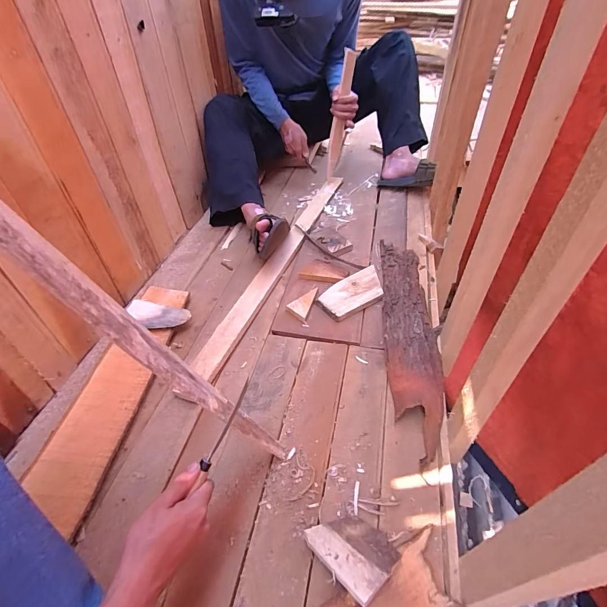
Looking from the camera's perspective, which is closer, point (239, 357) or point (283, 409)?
point (283, 409)

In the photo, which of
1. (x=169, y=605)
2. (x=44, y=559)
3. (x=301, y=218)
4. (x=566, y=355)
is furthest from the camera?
(x=301, y=218)

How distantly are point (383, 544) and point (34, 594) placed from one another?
1.272 feet

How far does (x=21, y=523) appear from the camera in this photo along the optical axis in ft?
0.968

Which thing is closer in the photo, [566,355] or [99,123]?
[99,123]

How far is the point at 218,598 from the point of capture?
0.448m

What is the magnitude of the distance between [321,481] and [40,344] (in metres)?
0.551

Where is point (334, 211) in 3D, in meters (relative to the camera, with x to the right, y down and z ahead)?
(0.101, -0.295, 1.120)

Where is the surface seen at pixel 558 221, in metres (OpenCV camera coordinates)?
(0.234, -0.075, 0.318)

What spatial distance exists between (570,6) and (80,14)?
764 mm

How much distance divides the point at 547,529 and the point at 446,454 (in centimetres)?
29.8

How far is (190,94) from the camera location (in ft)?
3.271

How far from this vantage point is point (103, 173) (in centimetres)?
74.1

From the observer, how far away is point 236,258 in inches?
37.99

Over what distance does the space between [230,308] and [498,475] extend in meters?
0.841

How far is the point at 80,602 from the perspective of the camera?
32.8 centimetres

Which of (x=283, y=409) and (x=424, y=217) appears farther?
(x=424, y=217)

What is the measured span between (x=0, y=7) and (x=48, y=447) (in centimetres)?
68.6

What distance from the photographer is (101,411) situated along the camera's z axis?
624 millimetres

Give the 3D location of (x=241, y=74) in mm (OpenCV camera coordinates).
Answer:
(-206, -767, 1161)

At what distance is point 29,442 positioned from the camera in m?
0.603

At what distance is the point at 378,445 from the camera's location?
22.84 inches

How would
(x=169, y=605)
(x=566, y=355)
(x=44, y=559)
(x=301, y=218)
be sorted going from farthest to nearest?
1. (x=301, y=218)
2. (x=566, y=355)
3. (x=169, y=605)
4. (x=44, y=559)
